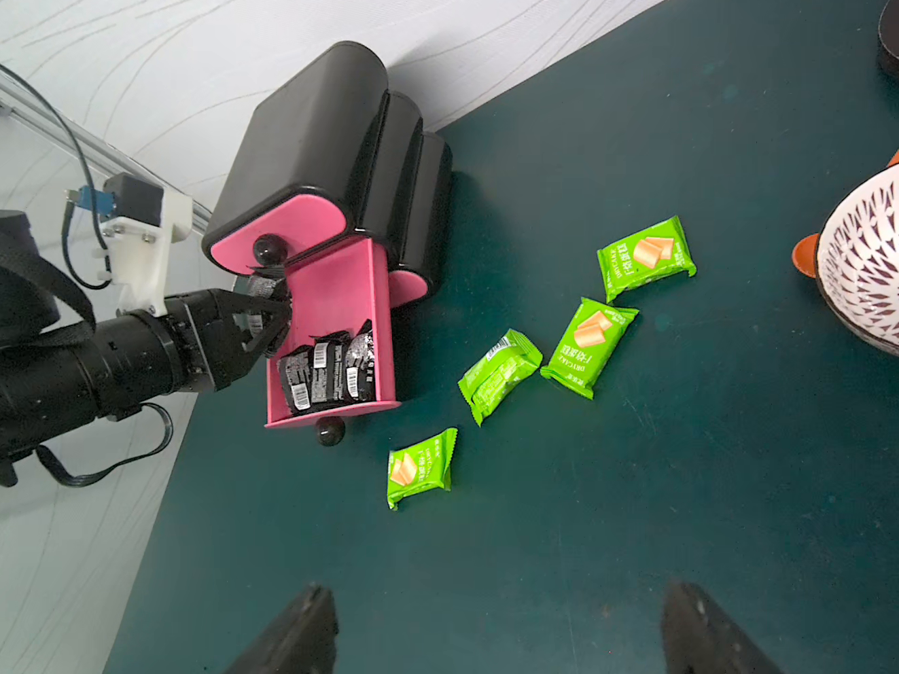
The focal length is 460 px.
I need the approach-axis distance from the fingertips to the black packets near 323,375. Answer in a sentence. Projected onto the approach axis, the distance from the fingertips to the black packets near 323,375 comes to 35.7 centimetres.
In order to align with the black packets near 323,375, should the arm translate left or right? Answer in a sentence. To reach the black packets near 323,375, the hand has to go left.
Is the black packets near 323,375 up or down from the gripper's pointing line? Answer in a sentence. For pointing at the black packets near 323,375, the required vertical shift in the end effector's frame is down.
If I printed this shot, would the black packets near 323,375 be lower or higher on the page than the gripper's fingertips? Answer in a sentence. The black packets near 323,375 is higher in the shot.
